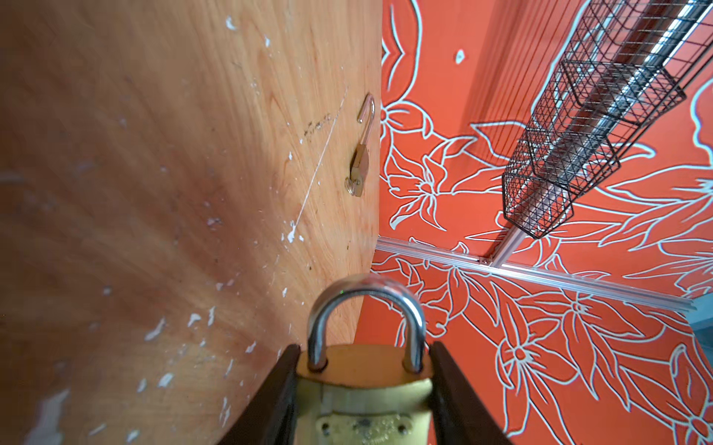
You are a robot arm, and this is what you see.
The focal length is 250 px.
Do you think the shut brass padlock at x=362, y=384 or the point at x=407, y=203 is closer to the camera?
The shut brass padlock at x=362, y=384
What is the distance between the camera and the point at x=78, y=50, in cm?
6.3 cm
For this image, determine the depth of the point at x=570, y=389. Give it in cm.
64.0 cm
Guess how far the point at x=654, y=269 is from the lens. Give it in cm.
67.8 cm
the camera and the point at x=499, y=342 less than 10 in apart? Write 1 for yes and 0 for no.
0
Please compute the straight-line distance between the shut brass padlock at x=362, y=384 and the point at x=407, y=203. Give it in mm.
672 mm
